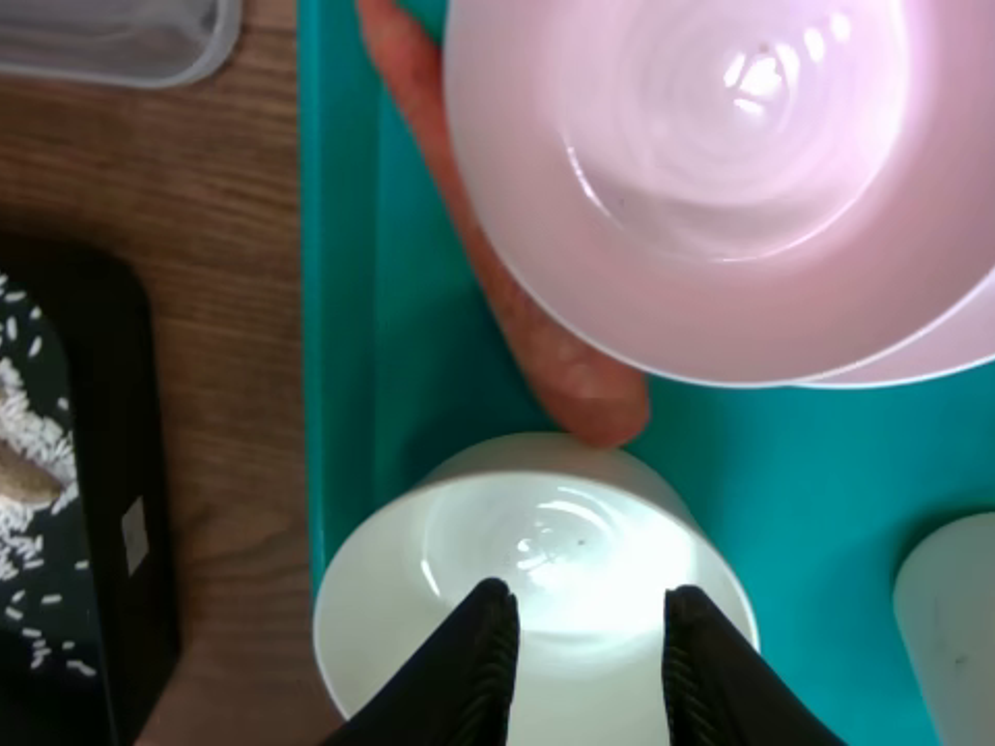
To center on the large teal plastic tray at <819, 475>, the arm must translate right.
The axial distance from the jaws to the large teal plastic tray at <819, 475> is 0.10 meters.
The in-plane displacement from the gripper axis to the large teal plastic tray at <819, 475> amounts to 0.07 meters right and 0.05 meters down.
